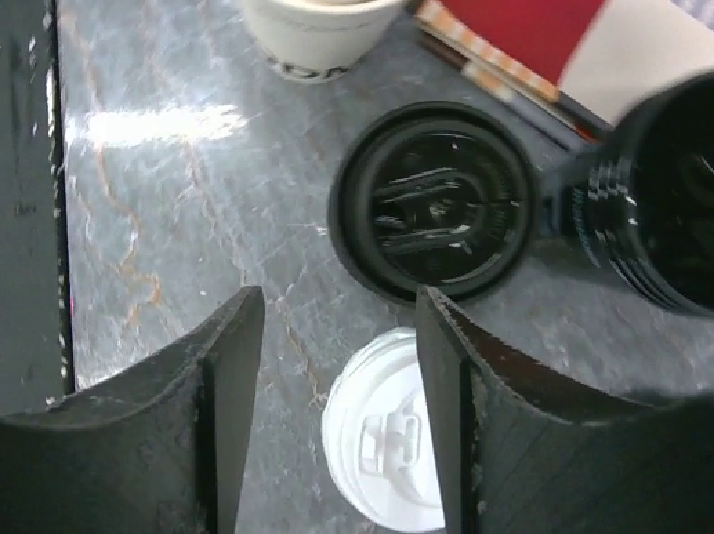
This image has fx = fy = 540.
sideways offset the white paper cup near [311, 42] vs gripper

0.011 m to the left or so.

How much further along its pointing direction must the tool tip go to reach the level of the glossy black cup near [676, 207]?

Roughly 0.080 m ahead of the tips.

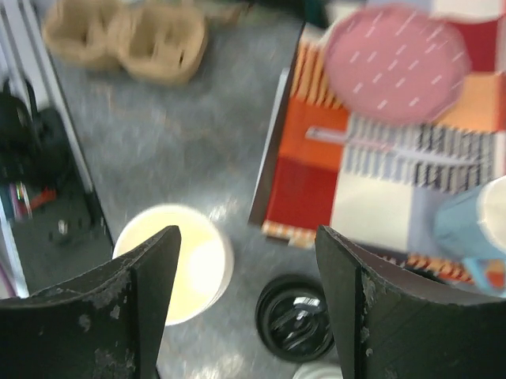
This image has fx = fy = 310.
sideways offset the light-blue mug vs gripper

0.216 m to the right or so.

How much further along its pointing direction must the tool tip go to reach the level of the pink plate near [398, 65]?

Roughly 0.340 m ahead of the tips.

